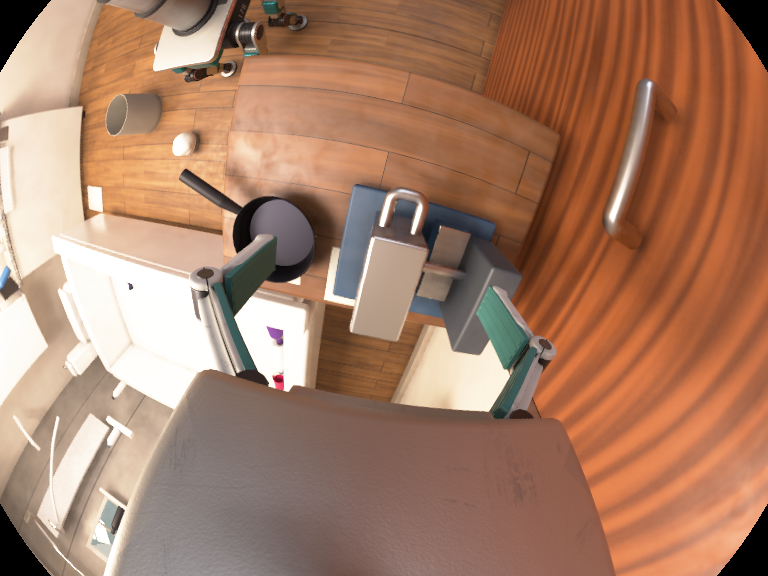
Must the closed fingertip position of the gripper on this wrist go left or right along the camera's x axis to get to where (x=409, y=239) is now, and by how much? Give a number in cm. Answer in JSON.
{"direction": "right", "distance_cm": 3.0}

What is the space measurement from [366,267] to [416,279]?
0.195ft

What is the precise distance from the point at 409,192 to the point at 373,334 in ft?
0.612

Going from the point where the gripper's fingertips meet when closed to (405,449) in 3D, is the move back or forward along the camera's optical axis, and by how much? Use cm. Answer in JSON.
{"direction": "back", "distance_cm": 12.8}

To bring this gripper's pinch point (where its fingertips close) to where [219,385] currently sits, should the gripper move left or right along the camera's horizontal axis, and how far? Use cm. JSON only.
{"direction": "left", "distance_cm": 3.3}

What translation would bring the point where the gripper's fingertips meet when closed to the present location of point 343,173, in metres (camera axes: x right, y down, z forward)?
(-0.063, -0.171, 0.213)

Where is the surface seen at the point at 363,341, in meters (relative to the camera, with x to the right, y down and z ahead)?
(-0.132, 0.345, 1.683)

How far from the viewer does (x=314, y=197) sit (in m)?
0.404

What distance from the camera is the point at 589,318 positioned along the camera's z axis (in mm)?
322

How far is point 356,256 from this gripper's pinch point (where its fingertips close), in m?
0.267

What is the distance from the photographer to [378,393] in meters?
1.951

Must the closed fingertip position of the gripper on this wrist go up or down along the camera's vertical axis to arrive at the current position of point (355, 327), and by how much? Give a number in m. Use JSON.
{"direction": "down", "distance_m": 0.059}

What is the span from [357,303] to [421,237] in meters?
0.113

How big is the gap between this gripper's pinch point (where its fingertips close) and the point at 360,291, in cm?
14.7

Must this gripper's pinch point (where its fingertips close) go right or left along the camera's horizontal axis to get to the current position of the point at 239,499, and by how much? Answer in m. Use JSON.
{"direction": "left", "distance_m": 0.022}

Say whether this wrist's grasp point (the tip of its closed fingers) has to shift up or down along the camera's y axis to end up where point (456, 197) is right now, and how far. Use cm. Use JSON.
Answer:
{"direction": "up", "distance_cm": 13.8}

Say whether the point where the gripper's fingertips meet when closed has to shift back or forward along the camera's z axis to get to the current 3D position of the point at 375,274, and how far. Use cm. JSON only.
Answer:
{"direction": "forward", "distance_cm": 13.2}

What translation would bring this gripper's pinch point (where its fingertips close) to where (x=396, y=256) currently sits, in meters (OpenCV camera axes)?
(0.014, -0.027, 0.121)

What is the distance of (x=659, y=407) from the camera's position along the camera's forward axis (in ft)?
0.529

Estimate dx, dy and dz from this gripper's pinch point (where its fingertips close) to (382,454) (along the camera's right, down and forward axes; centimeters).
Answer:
(0.0, 3.9, -13.0)
